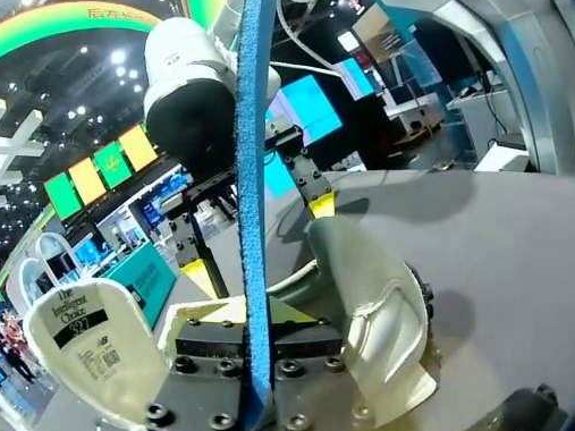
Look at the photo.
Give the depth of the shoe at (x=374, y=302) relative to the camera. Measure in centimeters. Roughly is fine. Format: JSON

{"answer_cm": 9}

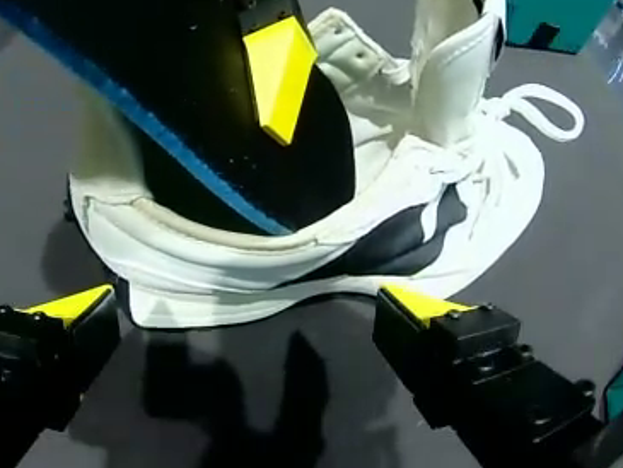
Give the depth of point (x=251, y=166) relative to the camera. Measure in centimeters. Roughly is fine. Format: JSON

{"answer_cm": 10}

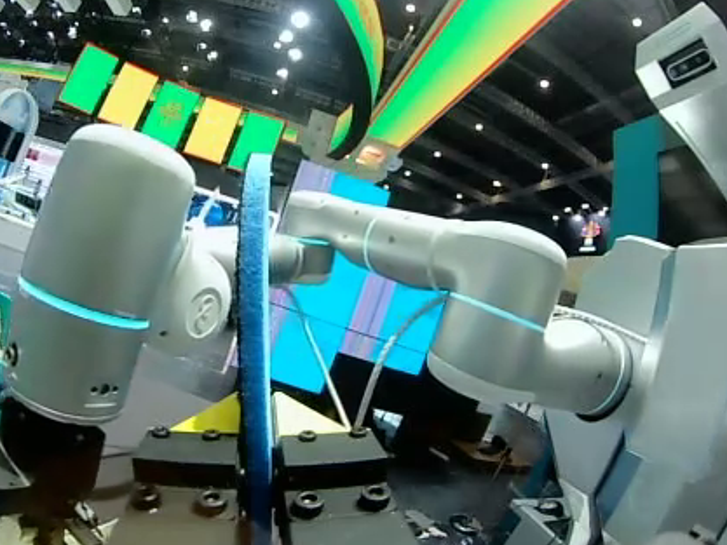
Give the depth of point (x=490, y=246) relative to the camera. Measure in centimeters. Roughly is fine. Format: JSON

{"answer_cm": 37}

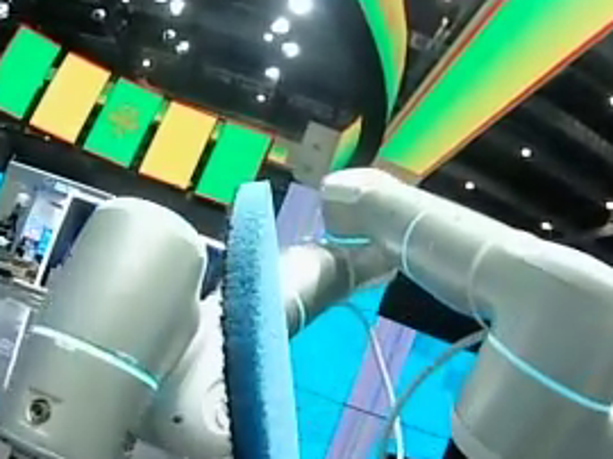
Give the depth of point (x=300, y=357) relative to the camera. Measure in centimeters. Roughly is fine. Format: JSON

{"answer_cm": 222}

